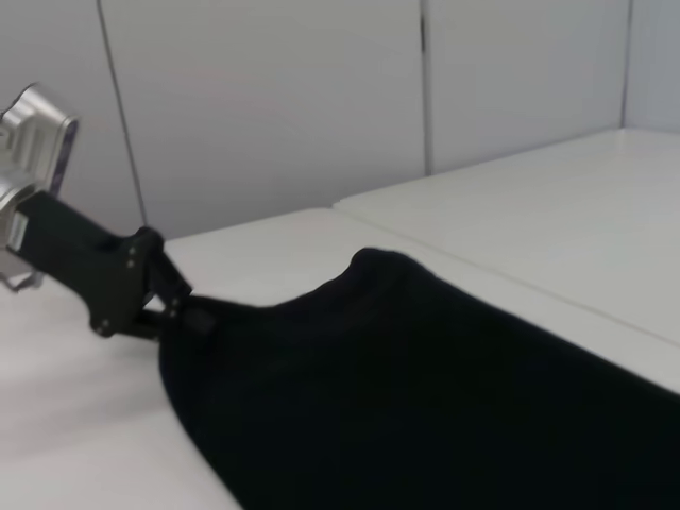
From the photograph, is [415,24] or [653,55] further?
[653,55]

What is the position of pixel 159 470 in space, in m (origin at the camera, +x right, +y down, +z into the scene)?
(-0.105, 0.120, 0.366)

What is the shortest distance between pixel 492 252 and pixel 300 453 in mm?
337

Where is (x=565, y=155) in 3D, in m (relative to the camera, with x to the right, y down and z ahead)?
(0.332, -0.154, 0.982)

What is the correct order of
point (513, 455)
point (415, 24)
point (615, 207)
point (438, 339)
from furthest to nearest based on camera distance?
point (415, 24)
point (615, 207)
point (438, 339)
point (513, 455)

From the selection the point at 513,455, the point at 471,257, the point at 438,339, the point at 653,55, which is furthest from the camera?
the point at 653,55

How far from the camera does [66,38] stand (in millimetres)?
745

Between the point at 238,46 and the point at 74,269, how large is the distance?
1.462 feet

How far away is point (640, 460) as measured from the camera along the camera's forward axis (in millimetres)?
337

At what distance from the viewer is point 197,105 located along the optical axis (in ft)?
2.65

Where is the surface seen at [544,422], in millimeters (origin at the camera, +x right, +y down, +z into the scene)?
(114, 95, 373)

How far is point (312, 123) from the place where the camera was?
0.87 meters

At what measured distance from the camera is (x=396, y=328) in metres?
0.49

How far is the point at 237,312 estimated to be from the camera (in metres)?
0.54

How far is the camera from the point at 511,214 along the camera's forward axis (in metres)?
0.74

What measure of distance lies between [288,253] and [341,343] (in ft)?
0.73

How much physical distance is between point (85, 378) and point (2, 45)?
1.483 feet

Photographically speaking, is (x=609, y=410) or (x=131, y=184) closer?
(x=609, y=410)

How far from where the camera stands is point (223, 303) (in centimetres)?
55.2

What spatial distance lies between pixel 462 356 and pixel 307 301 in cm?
15.6

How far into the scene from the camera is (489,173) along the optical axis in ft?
3.03

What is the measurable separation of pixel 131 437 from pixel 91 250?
0.13m

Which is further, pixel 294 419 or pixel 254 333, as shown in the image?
pixel 254 333
